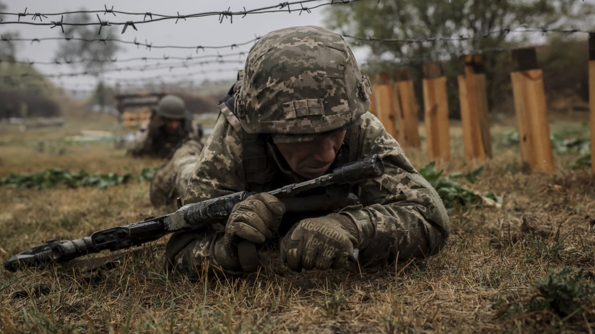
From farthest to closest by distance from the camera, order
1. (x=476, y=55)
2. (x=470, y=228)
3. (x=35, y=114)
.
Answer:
(x=35, y=114) → (x=476, y=55) → (x=470, y=228)

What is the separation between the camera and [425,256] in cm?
264

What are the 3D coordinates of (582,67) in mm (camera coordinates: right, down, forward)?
(9643, -3359, 16753)

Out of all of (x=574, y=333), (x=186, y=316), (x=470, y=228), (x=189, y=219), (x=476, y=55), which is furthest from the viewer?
(x=476, y=55)

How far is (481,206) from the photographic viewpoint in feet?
13.2

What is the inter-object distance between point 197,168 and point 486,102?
4421mm

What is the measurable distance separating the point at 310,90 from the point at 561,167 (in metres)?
4.33

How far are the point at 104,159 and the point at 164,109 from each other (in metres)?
2.15

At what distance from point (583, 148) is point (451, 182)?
15.2 ft

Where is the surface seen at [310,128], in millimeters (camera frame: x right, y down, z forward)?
(63, -187, 2385)

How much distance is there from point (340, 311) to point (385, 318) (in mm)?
253

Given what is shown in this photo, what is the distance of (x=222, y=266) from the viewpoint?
259 cm

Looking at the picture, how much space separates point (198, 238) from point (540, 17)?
18.2 metres

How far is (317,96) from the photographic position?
2.42 meters

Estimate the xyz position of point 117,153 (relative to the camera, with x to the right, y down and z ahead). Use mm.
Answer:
(-4374, -318, 12070)

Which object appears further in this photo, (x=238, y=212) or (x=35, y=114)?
(x=35, y=114)

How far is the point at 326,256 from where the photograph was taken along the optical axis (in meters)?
2.24

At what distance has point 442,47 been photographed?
49.1 feet

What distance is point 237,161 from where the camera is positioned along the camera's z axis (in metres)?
2.81

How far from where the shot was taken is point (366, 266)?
261 cm

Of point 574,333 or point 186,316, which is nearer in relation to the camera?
point 574,333

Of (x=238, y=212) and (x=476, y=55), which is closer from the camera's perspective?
(x=238, y=212)

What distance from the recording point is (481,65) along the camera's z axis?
19.6ft
